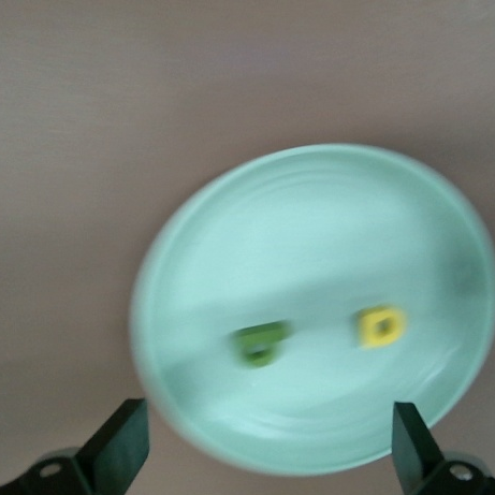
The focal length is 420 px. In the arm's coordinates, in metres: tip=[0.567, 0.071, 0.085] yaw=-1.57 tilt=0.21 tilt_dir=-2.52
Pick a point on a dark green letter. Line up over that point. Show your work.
Dark green letter: at (260, 344)
Where the gripper would land: (263, 321)
Offset right in the image ≈ -0.002 m
Offset up in the image ≈ -0.014 m
Image right, in the arm's axes = (cos(yaw), sin(yaw)) = (cos(-1.57), sin(-1.57)) = (0.001, -1.000)
Image up, in the arm's axes = (-sin(yaw), cos(yaw)) = (1.000, 0.001)
Move = offset right × image right + offset up × image up = -0.002 × (0.001, -1.000) + (-0.014) × (1.000, 0.001) = (-0.014, 0.002) m
Target = tip + move = (0.567, 0.071) + (-0.014, 0.002) = (0.553, 0.073) m
Distance to move = √((-0.014)² + 0.002²) = 0.014 m
Lined up before moving (within 0.02 m)? 0.014 < 0.02, so yes
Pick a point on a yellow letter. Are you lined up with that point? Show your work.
Yellow letter: at (379, 325)
Where the gripper would land: (263, 321)
Offset right in the image ≈ 0.071 m
Offset up in the image ≈ -0.008 m
Image right, in the arm's axes = (cos(yaw), sin(yaw)) = (cos(-1.57), sin(-1.57)) = (0.001, -1.000)
Image up, in the arm's axes = (-sin(yaw), cos(yaw)) = (1.000, 0.001)
Move = offset right × image right + offset up × image up = 0.071 × (0.001, -1.000) + (-0.008) × (1.000, 0.001) = (-0.008, -0.071) m
Target = tip + move = (0.567, 0.071) + (-0.008, -0.071) = (0.559, 0.000) m
Distance to move = √((-0.008)² + (-0.071)²) = 0.071 m
Lined up (within 0.02 m)? 0.071 ≥ 0.02, so no
